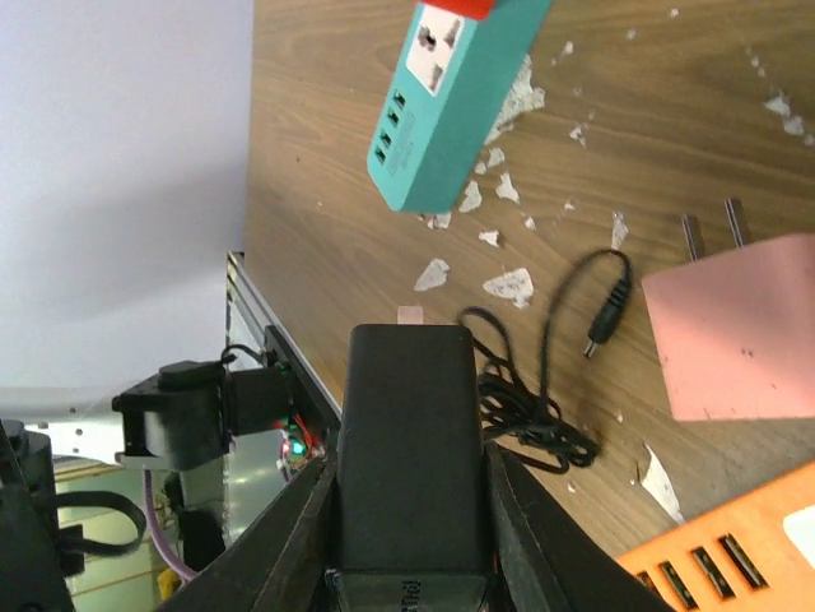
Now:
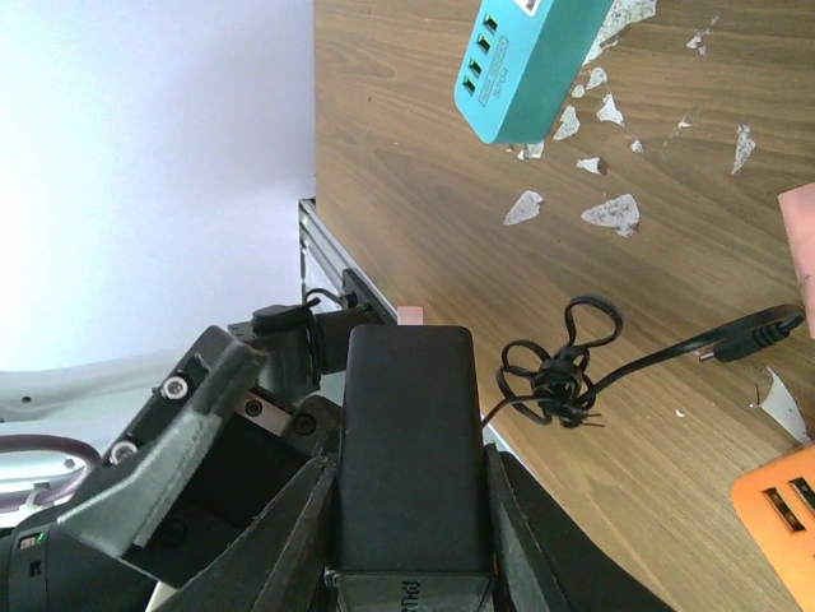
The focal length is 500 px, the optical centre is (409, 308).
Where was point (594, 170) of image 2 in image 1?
[493, 243]
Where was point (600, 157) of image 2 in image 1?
[499, 231]
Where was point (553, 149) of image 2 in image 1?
[458, 221]
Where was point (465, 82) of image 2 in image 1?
[377, 151]
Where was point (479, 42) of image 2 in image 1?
[390, 115]
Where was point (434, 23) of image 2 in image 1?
[358, 94]
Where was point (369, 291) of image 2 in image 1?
[290, 349]
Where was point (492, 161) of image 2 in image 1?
[405, 228]
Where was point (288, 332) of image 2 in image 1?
[196, 390]
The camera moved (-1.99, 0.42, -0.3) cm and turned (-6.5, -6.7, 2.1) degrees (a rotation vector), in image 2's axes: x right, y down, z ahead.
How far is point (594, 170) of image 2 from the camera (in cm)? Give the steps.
Same point in image 1: (493, 243)
Lens distortion: small
Corrected for the turn = (493, 243) rotated by (6.5, 6.7, -2.1) degrees = (554, 177)
Disparity in x = 554 - 594 = -40 px
Pixels from centre = 554 - 409 = 145 px
Depth = (focal length × move right - pixels from centre × move ahead) / disparity = (500 × (-1.99) - 145 × (-0.3)) / (-40) = (-995 - (-43.5)) / (-40) = -951.5 / (-40) = 23.8 cm
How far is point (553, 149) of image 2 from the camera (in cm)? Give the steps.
Same point in image 1: (458, 221)
Lens distortion: small
Corrected for the turn = (458, 221) rotated by (6.5, 6.7, -2.1) degrees = (516, 156)
Disparity in x = 516 - 553 = -37 px
Pixels from centre = 516 - 409 = 107 px
Depth = (focal length × move right - pixels from centre × move ahead) / disparity = (500 × (-1.99) - 107 × (-0.3)) / (-37) = (-995 - (-32.1)) / (-37) = -962.9 / (-37) = 26.0 cm
